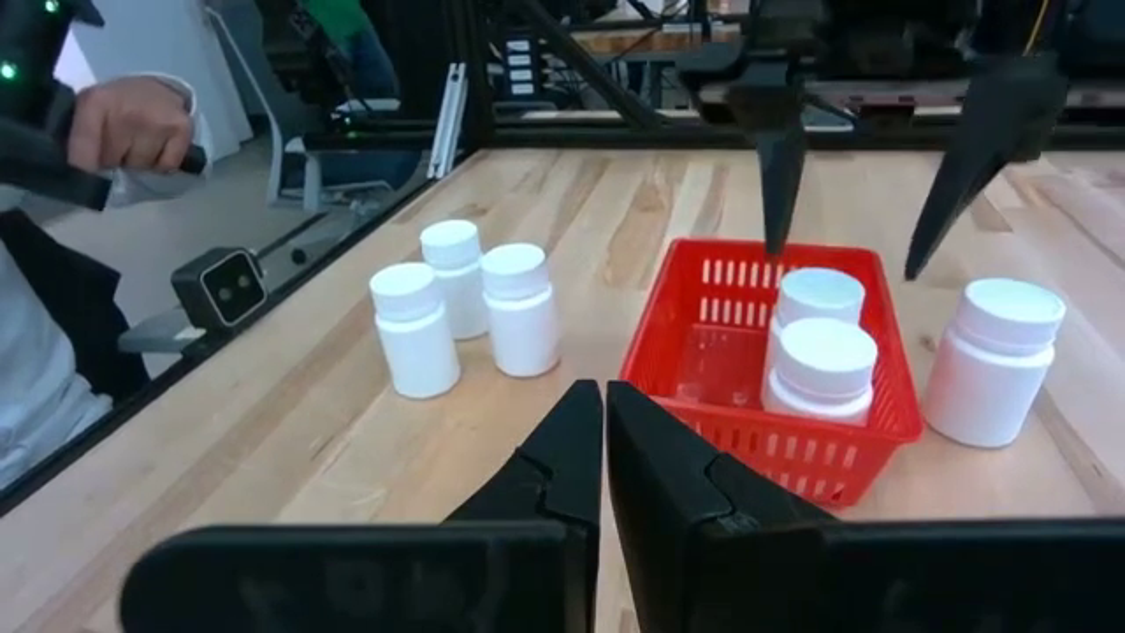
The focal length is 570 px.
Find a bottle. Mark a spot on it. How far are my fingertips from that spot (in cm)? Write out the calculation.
Where the fingertips would meet: at (614, 409), depth ~ 10.9 cm
Bottle: at (994, 359), depth ~ 24.1 cm
Forward = object depth - fingertip depth = 24.1 - 10.9 = 13.2 cm
Right of the fingertips ~ 17.5 cm
Down from the fingertips ~ 0.2 cm
Distance = sqrt(forward**2 + right**2 + down**2) = sqrt(13.2**2 + 17.5**2 + 0.2**2) = 21.9 cm
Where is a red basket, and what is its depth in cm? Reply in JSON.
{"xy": [696, 350], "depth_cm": 34.5}
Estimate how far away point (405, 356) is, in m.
0.314
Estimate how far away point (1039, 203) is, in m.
0.477
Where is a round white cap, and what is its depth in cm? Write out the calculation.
Position in the image: (514, 264)
Opposite edges: (484, 274), (547, 267)
Size in pixels = sqrt((547 - 484)**2 + (274 - 267)**2) = 63 px
Actual size ~ 3.4 cm
Depth = focal length * actual size / size in pixels = 570 * 3.4 / 63 = 30.8 cm
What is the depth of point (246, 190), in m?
3.095
